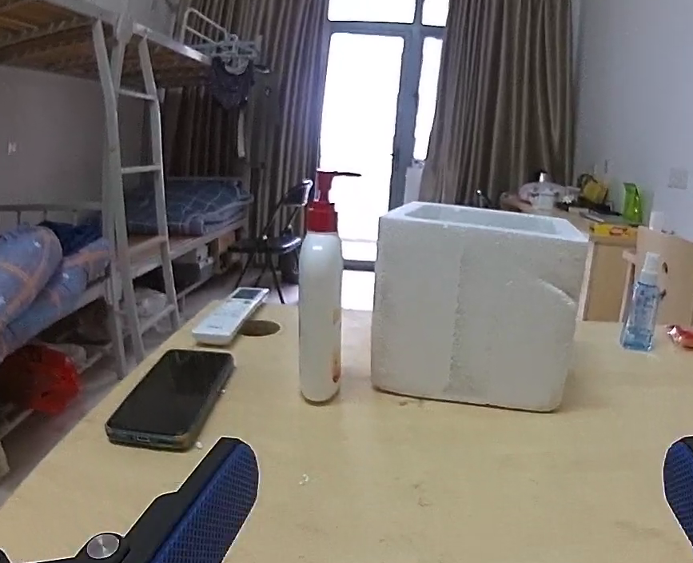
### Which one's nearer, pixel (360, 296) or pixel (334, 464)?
pixel (334, 464)

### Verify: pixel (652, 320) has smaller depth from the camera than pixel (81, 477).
no

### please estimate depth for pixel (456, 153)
roughly 359.3 cm

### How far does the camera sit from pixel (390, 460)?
roughly 34.3 cm

